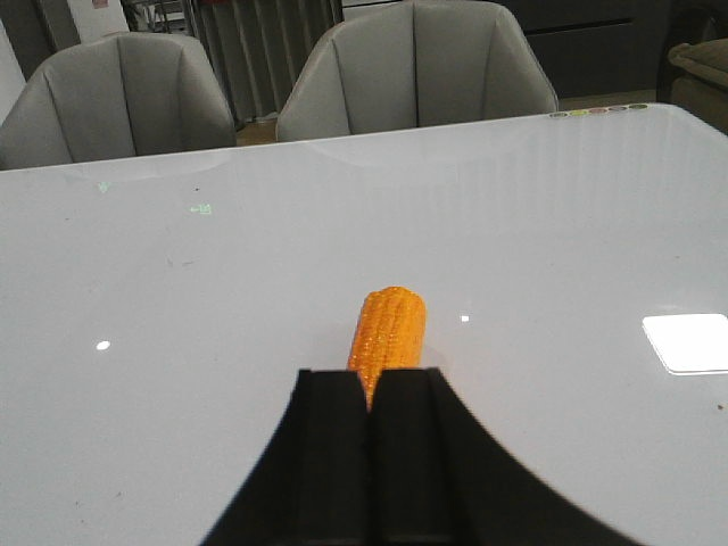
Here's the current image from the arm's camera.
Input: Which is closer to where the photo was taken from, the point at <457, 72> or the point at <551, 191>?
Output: The point at <551, 191>
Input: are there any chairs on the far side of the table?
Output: yes, there are
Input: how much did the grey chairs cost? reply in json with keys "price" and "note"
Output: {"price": null, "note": "can't tell the price of the chairs from a photo"}
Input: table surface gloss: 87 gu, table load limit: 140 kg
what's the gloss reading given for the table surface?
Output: the table surface gloss is given as 87 gu.
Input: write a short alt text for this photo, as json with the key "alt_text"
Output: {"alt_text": "a bumpy orange object lying on a shiny white table, with dark gripper fingers in front and grey chairs behind"}
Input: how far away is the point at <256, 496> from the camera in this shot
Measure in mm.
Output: About 82 mm
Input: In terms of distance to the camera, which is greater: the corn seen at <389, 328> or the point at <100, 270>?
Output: The point at <100, 270>
